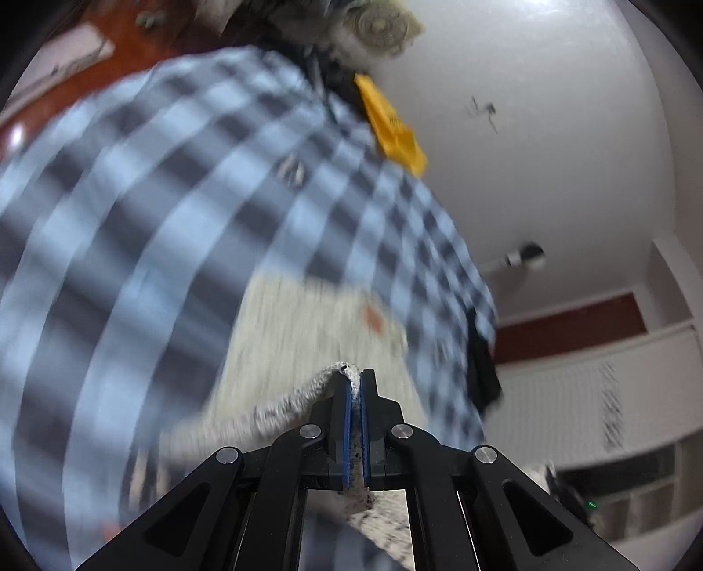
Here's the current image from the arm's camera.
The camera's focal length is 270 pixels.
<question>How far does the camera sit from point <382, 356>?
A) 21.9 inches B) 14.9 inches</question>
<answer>A</answer>
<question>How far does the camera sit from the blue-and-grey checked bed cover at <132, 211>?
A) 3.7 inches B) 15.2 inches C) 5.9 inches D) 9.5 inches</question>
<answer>D</answer>
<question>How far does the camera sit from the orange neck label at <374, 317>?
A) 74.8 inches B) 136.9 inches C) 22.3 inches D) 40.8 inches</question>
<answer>C</answer>
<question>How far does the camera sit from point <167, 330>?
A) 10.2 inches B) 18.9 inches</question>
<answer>A</answer>
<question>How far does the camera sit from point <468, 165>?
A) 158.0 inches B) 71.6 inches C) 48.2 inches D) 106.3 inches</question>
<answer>B</answer>
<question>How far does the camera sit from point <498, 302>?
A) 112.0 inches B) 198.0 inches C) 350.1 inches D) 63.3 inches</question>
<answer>A</answer>
